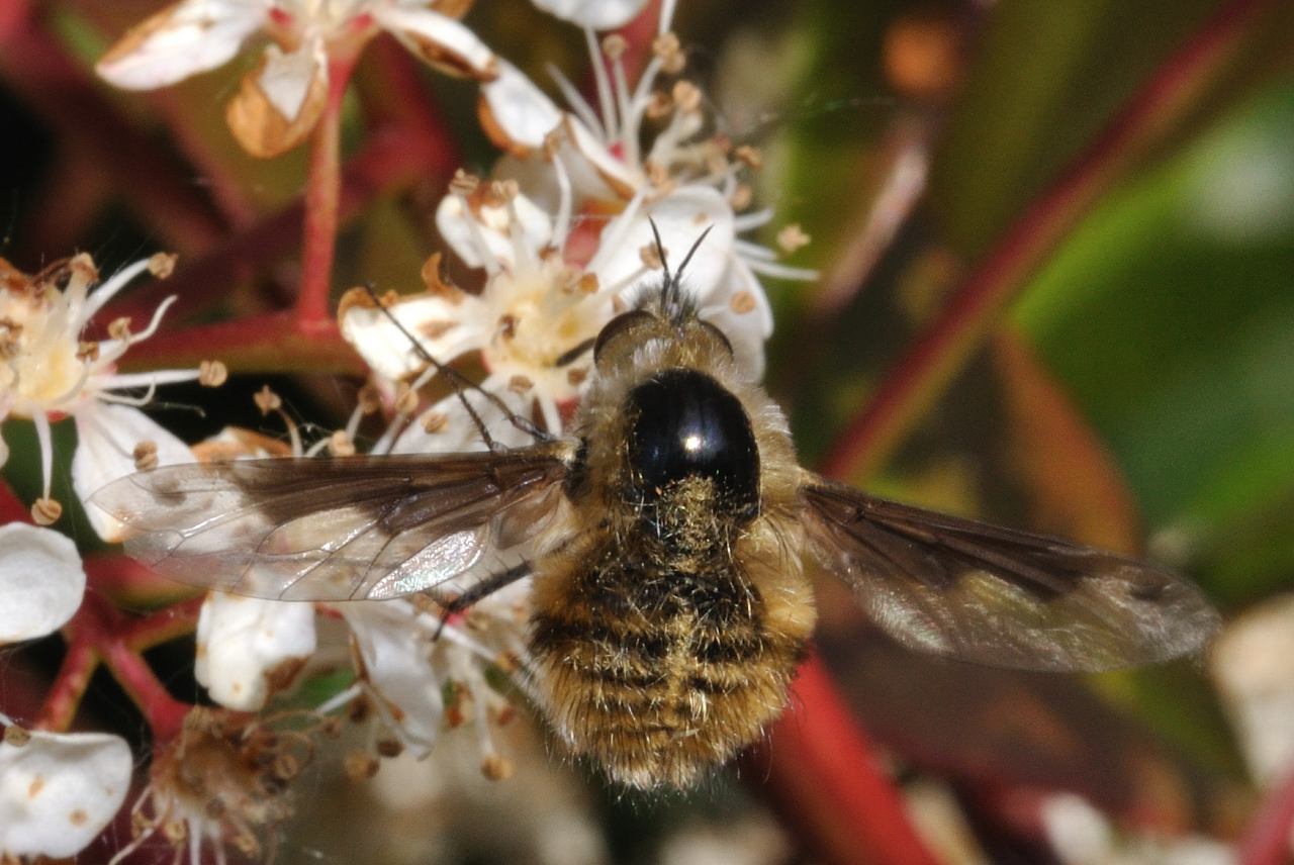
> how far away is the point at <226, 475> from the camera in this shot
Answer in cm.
5.1 cm.
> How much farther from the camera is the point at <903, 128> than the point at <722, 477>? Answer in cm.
Approximately 2.7 cm.
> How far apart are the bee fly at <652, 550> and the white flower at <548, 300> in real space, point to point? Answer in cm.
The distance is about 1.1 cm.
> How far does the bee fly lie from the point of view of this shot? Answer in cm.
It's about 5.3 cm away.
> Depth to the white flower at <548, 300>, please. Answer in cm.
Estimated at 6.2 cm.
